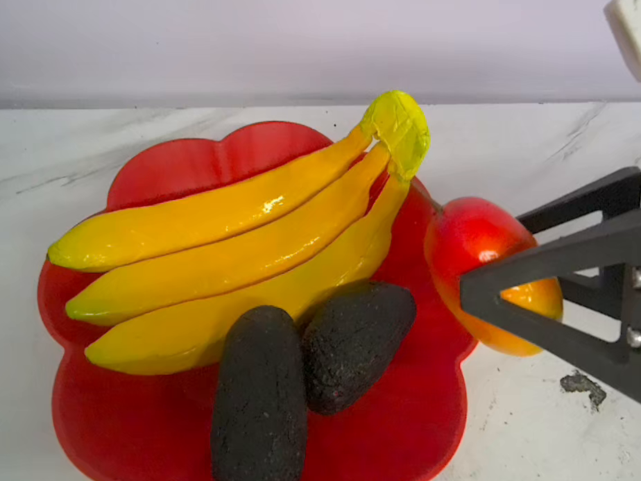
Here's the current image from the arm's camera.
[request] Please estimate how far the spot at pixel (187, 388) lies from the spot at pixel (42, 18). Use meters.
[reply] I'd say 0.305 meters.
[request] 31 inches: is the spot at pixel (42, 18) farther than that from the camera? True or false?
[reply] False.
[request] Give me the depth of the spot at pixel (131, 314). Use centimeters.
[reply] About 25.5 centimeters.
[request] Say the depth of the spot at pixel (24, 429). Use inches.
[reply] Somewhere near 10.5 inches.
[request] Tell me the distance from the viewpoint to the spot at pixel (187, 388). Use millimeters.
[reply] Maybe 277 millimeters.
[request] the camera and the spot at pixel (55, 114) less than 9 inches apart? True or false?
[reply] False.
